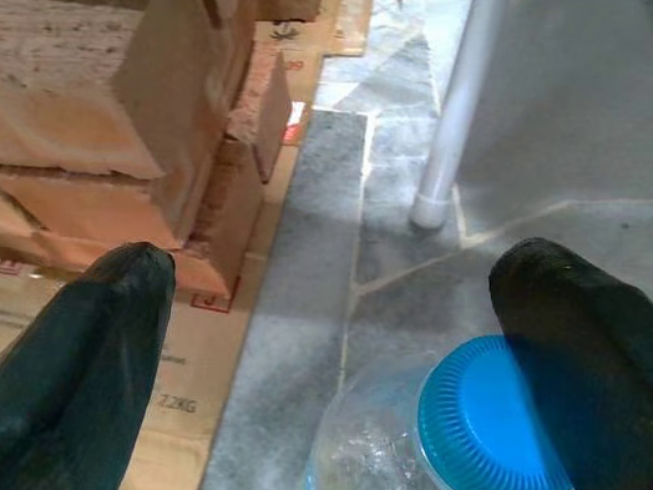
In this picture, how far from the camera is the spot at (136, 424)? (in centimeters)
7.8 centimeters
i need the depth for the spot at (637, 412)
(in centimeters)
6.5 centimeters
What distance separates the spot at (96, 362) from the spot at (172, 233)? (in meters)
0.248 meters
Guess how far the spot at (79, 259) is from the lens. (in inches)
13.7 inches
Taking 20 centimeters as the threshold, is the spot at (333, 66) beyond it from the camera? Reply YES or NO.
YES
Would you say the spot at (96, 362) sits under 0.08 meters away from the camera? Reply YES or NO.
YES
